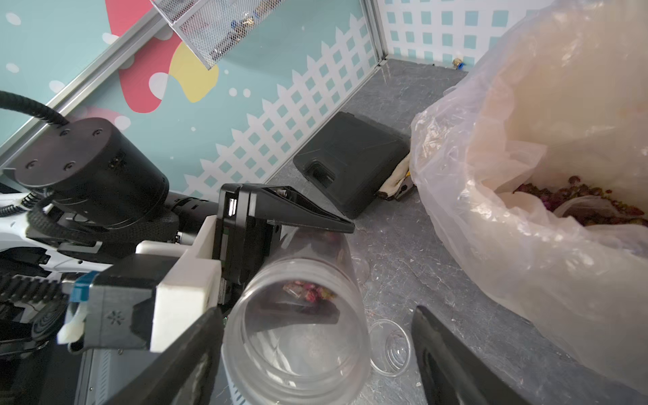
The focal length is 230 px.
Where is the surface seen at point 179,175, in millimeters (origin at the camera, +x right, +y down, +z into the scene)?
(-393, -54, 638)

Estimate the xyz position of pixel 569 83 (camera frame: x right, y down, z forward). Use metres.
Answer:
(0.233, -0.097, 0.210)

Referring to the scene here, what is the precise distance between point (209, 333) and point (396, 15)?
33.08 inches

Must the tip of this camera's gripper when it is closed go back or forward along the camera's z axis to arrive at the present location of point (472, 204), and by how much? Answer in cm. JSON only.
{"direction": "forward", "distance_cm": 5.4}

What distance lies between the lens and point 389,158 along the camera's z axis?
1.524ft

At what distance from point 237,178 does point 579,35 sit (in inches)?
28.96

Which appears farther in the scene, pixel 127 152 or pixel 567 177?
pixel 567 177

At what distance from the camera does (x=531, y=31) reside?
19.2 centimetres

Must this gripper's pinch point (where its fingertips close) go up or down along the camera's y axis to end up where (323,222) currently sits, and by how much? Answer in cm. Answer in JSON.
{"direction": "up", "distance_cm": 3.2}

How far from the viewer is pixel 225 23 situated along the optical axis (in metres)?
0.43

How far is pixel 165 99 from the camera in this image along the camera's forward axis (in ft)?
1.78

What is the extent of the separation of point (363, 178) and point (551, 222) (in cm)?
34.0

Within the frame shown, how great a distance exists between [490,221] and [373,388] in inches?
12.62

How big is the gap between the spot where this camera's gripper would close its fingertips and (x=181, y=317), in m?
0.06

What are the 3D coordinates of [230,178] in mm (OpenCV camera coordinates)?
(-282, -53, 725)

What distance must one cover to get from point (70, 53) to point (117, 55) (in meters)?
0.08

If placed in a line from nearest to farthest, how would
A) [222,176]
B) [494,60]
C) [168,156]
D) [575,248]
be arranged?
1. [575,248]
2. [494,60]
3. [168,156]
4. [222,176]

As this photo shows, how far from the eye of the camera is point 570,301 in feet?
0.41

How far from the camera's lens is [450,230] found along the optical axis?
0.20 metres

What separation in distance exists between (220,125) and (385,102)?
471 mm

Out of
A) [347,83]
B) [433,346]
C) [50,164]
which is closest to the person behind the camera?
[433,346]

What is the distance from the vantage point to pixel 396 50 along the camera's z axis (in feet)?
2.47

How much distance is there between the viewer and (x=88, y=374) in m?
0.63

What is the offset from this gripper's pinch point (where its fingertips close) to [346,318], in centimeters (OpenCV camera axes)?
(1.3, 0.4, 1.5)

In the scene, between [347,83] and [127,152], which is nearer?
[127,152]

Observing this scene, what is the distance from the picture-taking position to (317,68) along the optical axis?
2.339 feet

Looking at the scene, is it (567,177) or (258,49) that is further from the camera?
(258,49)
